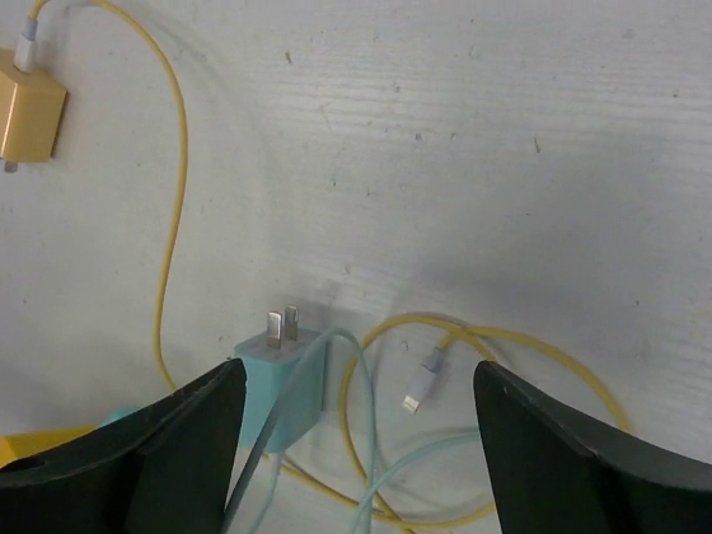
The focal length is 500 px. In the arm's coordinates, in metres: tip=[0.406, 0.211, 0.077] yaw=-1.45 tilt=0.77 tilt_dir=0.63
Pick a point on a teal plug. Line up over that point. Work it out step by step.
Teal plug: at (270, 355)
Spot straight below the gripper: (426, 326)
Error right in the image ≈ -0.056 m
Error up in the image ≈ -0.010 m
Image right, in the arm's axes = (cos(yaw), sin(yaw)) = (cos(-1.45), sin(-1.45)) = (0.121, -0.993)
Image up, in the arm's axes = (-sin(yaw), cos(yaw)) = (0.993, 0.121)
Move = error right × image right + error up × image up = -0.056 × (0.121, -0.993) + (-0.010) × (0.993, 0.121) = (-0.017, 0.054) m
Goal = tip + move = (0.406, 0.211) + (-0.017, 0.054) = (0.389, 0.265) m
Distance to move = √((-0.017)² + 0.054²) = 0.057 m
Already lined up (within 0.02 m)? 0.057 ≥ 0.02, so no
